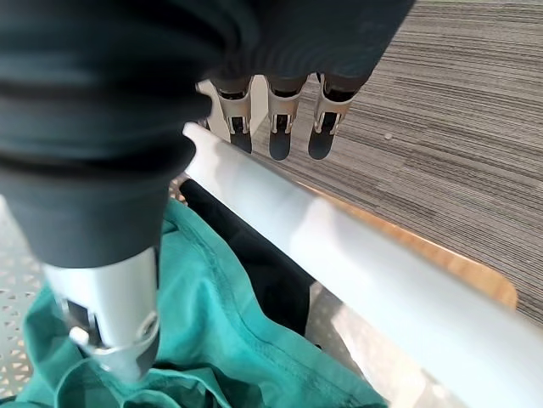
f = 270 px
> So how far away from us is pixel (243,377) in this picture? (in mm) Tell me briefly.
It's roughly 126 millimetres from the lens.
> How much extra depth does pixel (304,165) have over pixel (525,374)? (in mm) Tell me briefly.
Close to 661 millimetres.
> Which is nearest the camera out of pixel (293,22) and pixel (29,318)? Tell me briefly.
Closer: pixel (293,22)
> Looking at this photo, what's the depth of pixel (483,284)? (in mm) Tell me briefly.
About 141 millimetres from the camera.
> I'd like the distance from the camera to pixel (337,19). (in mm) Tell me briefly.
60 millimetres or so.
